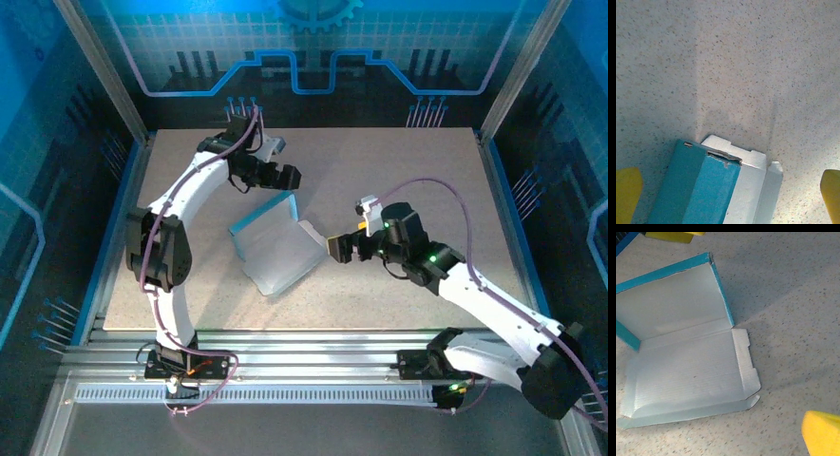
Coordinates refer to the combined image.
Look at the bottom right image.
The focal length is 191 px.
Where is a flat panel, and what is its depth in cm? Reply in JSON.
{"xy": [689, 373], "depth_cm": 32.5}
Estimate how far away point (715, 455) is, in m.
0.253
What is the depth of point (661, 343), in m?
0.376
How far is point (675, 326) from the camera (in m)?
0.366
